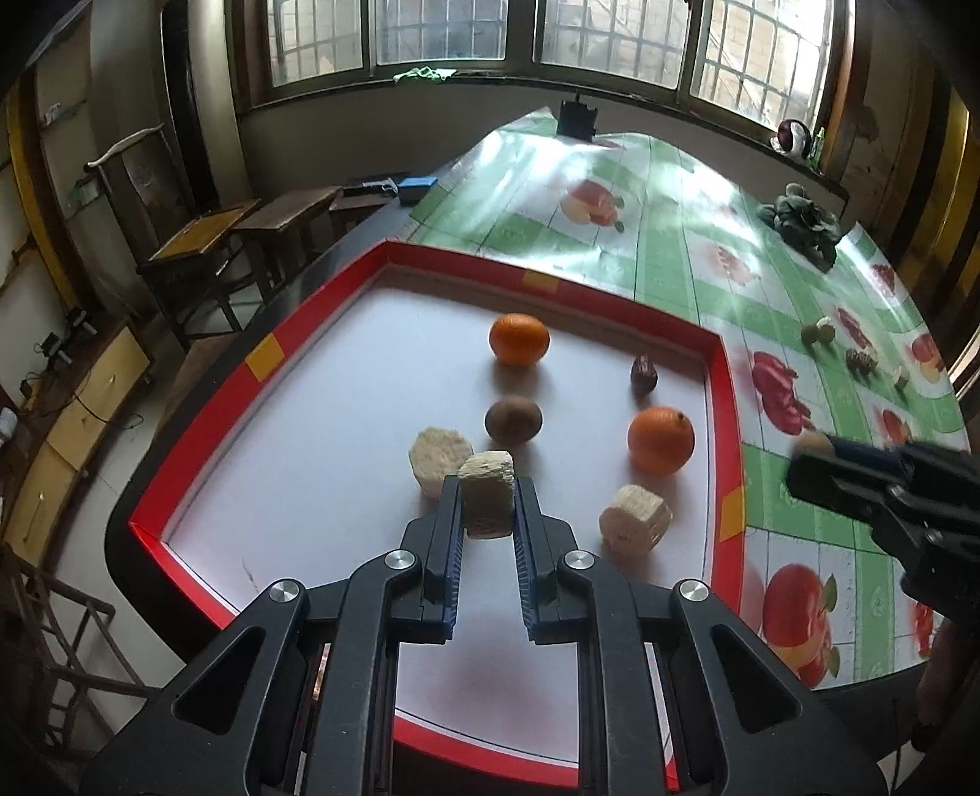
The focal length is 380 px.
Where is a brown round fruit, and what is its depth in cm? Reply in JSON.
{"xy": [513, 420], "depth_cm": 17.3}
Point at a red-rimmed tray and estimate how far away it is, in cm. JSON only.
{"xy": [264, 359], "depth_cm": 19.2}
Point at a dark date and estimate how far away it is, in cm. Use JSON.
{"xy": [644, 374], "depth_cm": 20.8}
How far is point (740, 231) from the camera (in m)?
0.43
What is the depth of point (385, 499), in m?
0.17
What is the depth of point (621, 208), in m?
0.38
